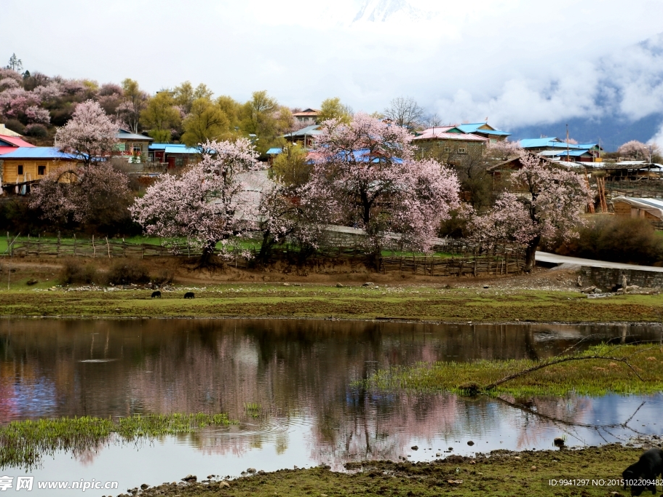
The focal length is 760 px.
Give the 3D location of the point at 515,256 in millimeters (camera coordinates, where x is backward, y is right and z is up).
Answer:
(-58650, 14168, -615)

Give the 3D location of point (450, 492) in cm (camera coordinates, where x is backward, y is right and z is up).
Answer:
(-1329, 207, -425)

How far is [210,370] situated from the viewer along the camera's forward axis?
25.2m

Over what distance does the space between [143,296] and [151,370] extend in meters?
19.2

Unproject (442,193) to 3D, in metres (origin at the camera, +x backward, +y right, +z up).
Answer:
(-56.79, 8.29, 4.06)

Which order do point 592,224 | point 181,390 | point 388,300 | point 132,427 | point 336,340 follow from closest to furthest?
point 132,427
point 181,390
point 336,340
point 388,300
point 592,224

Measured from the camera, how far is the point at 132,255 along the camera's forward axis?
176 ft

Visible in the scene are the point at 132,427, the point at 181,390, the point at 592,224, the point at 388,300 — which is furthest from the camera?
the point at 592,224

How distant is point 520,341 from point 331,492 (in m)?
20.3

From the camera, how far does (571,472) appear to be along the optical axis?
14437mm

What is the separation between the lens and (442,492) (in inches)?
524

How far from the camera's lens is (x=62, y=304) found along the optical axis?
39.6 meters

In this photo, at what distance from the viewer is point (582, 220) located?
59579mm

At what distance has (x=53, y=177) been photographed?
2716 inches

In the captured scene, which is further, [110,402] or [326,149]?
[326,149]

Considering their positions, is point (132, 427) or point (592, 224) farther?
point (592, 224)

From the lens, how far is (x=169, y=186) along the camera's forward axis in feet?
179

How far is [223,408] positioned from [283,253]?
1425 inches

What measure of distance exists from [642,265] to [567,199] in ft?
25.3

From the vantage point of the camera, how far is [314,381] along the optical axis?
2382 centimetres

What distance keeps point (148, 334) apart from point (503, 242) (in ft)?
114

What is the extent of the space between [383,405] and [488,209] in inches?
1875

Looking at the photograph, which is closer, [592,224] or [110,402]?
[110,402]
